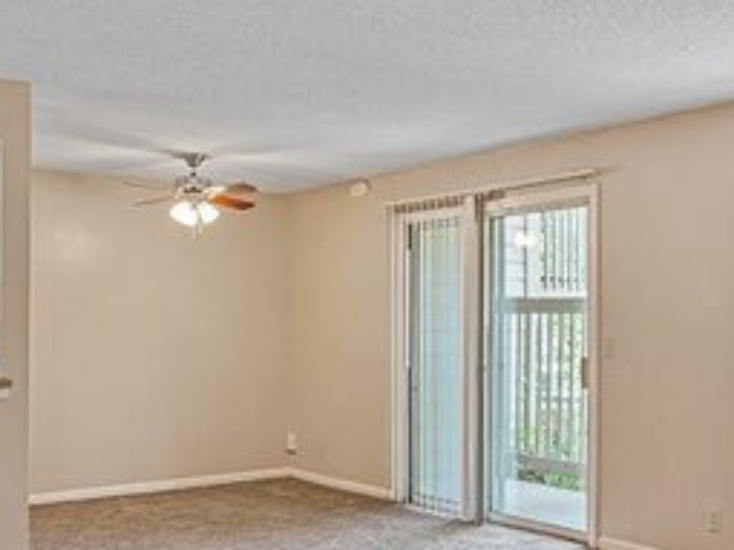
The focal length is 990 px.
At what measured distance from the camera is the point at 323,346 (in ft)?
26.0

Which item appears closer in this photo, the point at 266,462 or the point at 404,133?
the point at 404,133

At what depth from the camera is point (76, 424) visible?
24.0 ft

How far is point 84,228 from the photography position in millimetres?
7459

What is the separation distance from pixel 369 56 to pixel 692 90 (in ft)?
5.21

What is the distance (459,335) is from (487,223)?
2.58 ft

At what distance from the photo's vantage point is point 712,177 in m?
4.95

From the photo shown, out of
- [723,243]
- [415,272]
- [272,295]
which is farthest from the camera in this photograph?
[272,295]

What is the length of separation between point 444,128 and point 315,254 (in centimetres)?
264

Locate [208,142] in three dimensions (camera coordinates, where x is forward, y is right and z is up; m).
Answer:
(6.14, -0.94, 0.79)

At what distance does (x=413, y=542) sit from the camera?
5.75 metres

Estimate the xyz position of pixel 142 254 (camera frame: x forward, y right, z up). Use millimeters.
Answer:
(7715, -1687, 140)

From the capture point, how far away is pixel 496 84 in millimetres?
4634

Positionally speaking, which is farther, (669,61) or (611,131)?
(611,131)

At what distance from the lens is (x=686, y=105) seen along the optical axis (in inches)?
195

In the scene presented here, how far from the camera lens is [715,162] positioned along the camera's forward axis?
16.2 feet

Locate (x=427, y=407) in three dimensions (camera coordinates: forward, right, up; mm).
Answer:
(6935, 436, -939)

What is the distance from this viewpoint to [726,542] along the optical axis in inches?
188

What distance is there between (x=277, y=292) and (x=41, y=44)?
4.40 meters

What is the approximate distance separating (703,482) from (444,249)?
2.58 meters

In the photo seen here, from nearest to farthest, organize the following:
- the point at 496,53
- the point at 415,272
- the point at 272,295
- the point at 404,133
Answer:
1. the point at 496,53
2. the point at 404,133
3. the point at 415,272
4. the point at 272,295

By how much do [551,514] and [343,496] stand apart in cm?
180

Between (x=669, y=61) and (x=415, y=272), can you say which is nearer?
(x=669, y=61)
